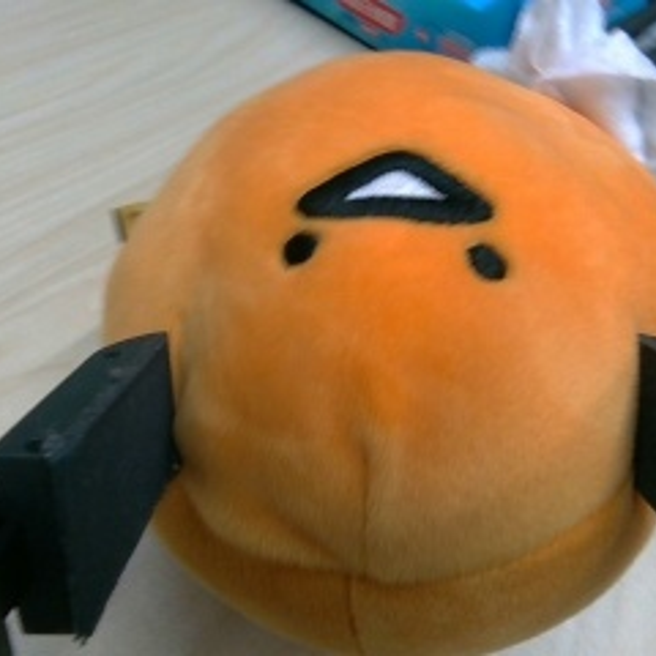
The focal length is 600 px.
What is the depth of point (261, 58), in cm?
32.7
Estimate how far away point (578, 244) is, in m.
0.089
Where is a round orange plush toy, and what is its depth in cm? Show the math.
Location: (405, 258)
Edges: (114, 276), (632, 423)
Size in pixels = sqrt((632 - 114)^2 + (423 - 276)^2) = 538 px
True size: about 8.7 cm
Depth = focal length * true size / size in pixels = 600 * 8.7 / 538 = 9.7 cm
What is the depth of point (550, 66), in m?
0.142
